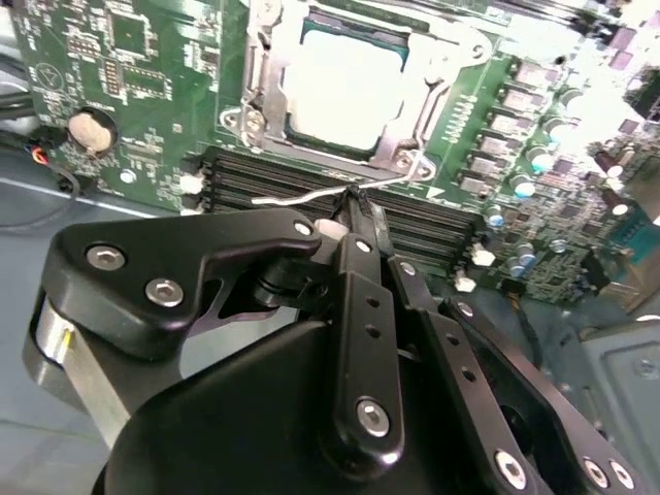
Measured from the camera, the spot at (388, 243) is 139 millimeters away.
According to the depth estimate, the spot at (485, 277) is 236 millimeters from the camera.
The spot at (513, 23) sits 151 millimeters from the camera.
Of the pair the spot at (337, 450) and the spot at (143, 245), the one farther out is the spot at (143, 245).
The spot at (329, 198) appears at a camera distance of 210 millimeters.
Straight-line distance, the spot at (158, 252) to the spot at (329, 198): 135 millimeters.
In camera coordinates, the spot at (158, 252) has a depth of 82 millimeters.
